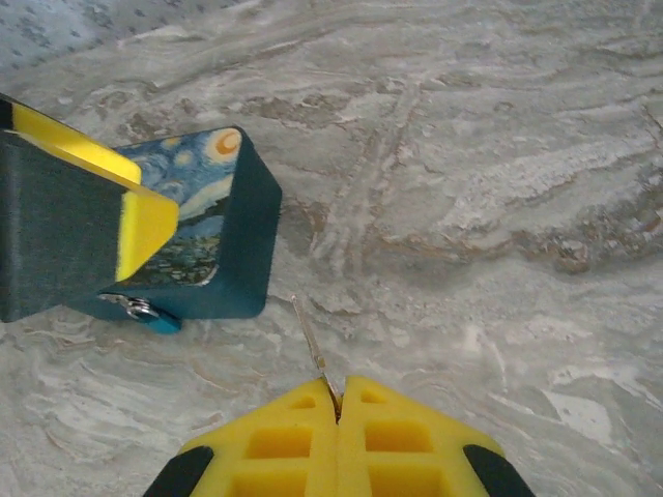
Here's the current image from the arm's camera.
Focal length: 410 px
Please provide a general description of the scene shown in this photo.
A box with a swirling night-sky painting on its lid rests on a grey, marble-patterned surface, with a metal clasp and a blue item at its front. Yellow and black gripper parts appear at the left and bottom edges, and the lower one holds a thin metallic object. A patterned grey area is visible in the upper left corner.
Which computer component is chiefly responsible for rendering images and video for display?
The graphics processing unit (GPU).
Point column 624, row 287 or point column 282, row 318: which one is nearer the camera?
Point column 624, row 287.
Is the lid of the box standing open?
No, it is closed.
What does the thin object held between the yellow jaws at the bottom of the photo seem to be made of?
It seems to be made of metal.
